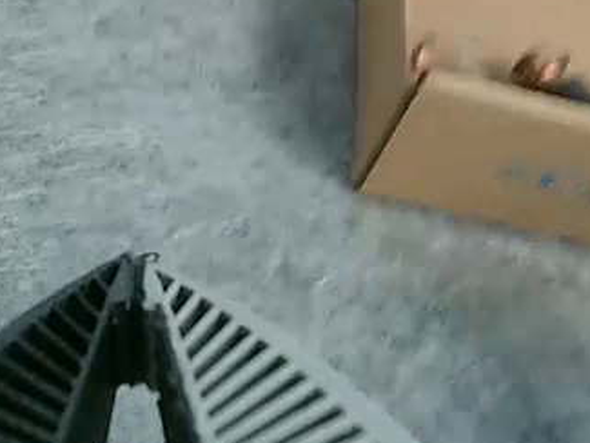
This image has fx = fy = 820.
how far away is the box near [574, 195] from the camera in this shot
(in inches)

9.5

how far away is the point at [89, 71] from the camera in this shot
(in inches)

9.8

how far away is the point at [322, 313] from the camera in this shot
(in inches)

8.8

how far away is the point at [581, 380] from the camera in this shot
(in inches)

9.3

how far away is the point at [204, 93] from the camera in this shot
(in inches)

10.1

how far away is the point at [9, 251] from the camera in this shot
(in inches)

8.1

